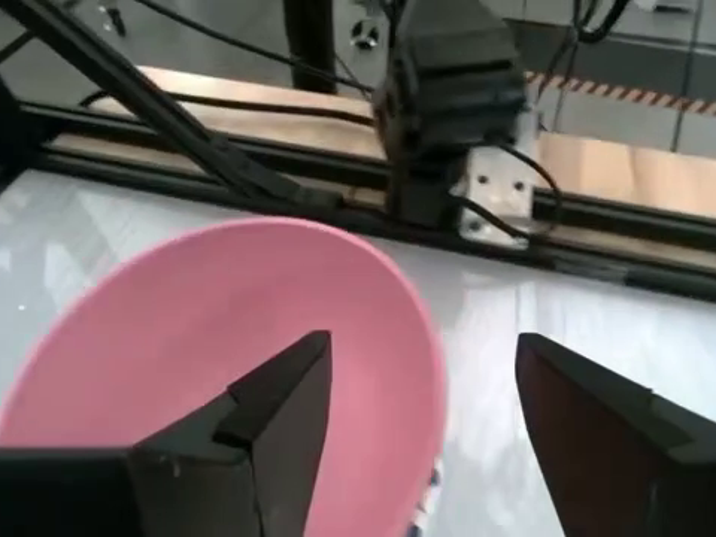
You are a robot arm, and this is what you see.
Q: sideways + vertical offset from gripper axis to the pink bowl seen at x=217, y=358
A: left: 8.7cm, down: 6.3cm
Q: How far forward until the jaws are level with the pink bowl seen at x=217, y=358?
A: 10.3cm
